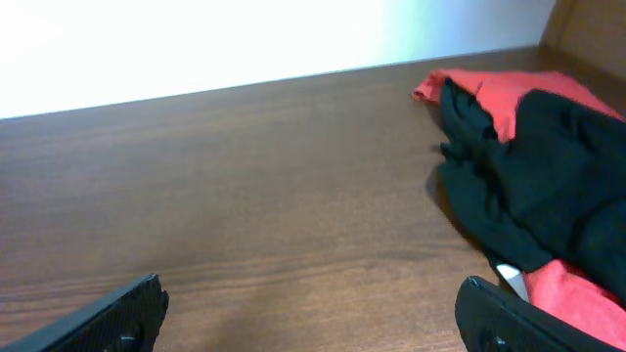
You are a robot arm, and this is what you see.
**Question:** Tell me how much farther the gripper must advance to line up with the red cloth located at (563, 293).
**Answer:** about 9.9 cm

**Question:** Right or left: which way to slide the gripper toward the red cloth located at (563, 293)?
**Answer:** right

